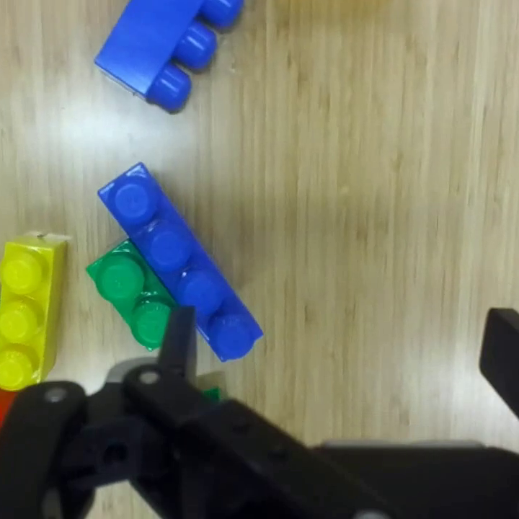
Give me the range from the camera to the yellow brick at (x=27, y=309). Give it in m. 0.325 metres from the camera.
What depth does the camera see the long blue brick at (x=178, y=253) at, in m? 0.286 metres or so.
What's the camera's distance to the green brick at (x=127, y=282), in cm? 28.8 centimetres, roughly.
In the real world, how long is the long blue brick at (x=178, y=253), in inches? Somewhere around 4.7 inches.
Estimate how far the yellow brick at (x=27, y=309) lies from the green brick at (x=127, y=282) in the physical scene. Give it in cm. The distance is about 8.1 centimetres.
